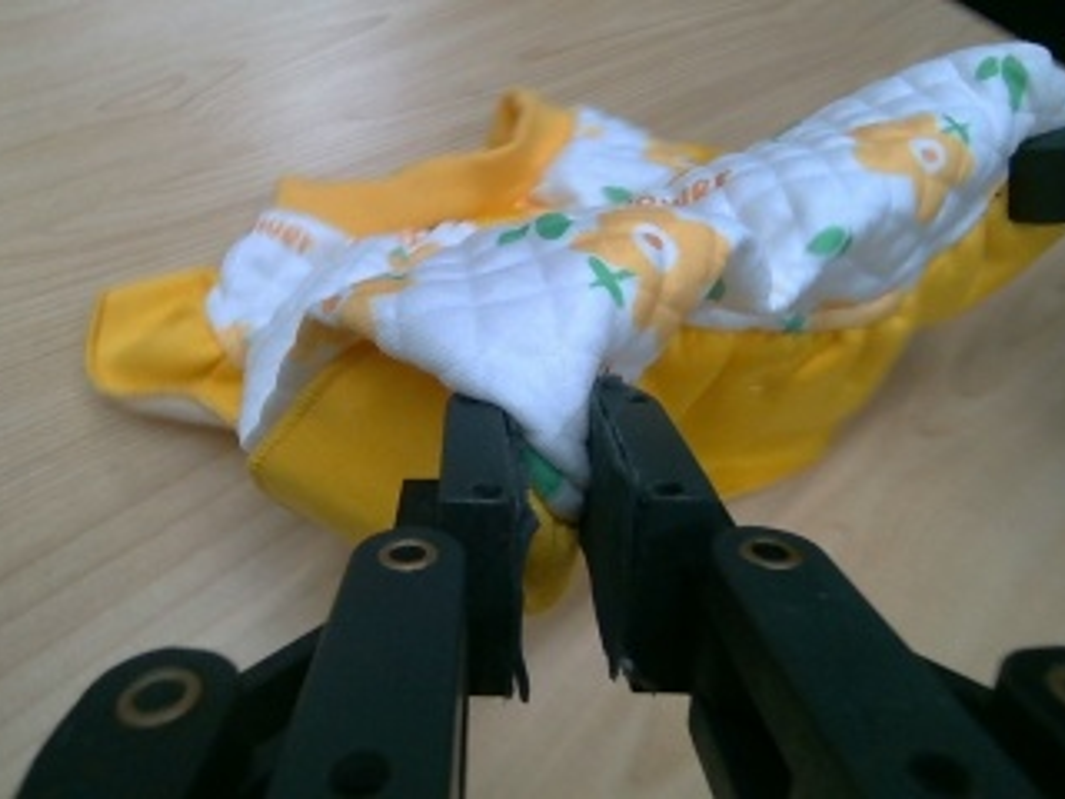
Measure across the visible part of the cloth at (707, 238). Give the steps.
Physical size ~ 20.5 cm
Edges: (258, 472), (1050, 61)
Apparent size = sqrt((1050 - 258)**2 + (472 - 61)**2) = 892 px
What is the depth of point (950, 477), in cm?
23.1
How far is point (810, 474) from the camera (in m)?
0.223
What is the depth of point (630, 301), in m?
0.104
